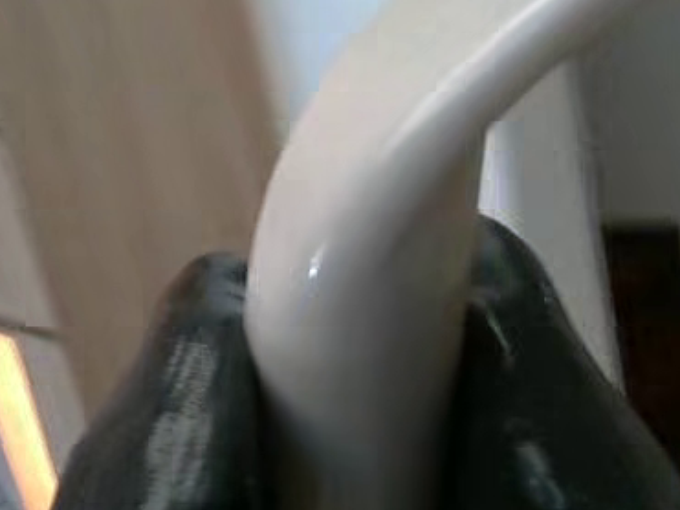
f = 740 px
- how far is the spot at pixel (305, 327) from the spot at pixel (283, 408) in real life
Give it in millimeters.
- Roughly 9 mm in a straight line.
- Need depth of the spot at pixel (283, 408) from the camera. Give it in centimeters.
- Roughly 6.7 cm from the viewpoint.
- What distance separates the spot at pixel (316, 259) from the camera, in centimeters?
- Roughly 6.3 cm.
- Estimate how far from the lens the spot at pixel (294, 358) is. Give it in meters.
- Maybe 0.066 m.
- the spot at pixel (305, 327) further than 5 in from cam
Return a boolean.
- False
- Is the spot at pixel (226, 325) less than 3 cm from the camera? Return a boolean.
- False
